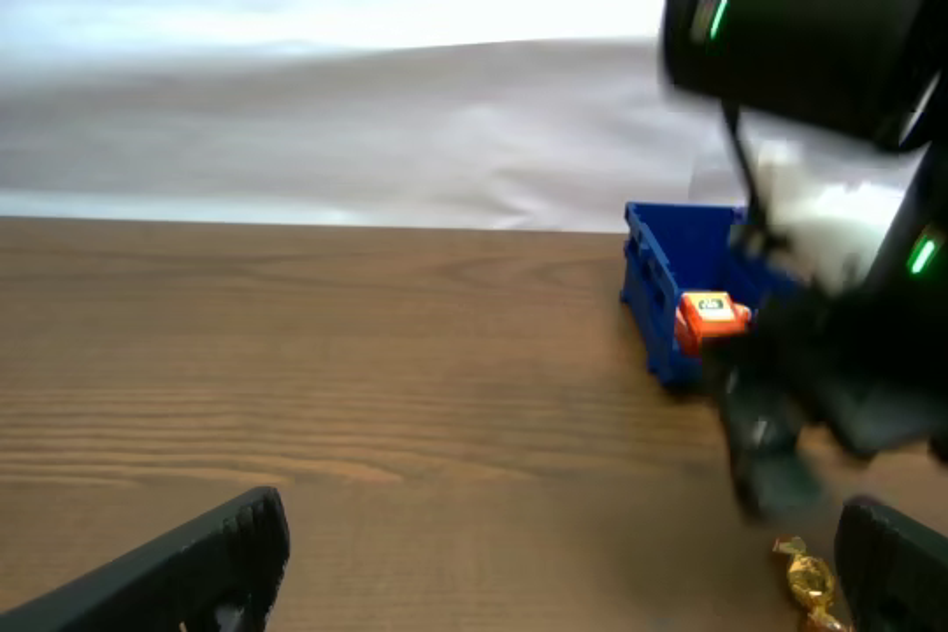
The tray at 664,288 is located 0.305 m from the end effector's fingertips.
The distance separating the orange candy at 713,316 from the fingertips is 0.324 m.
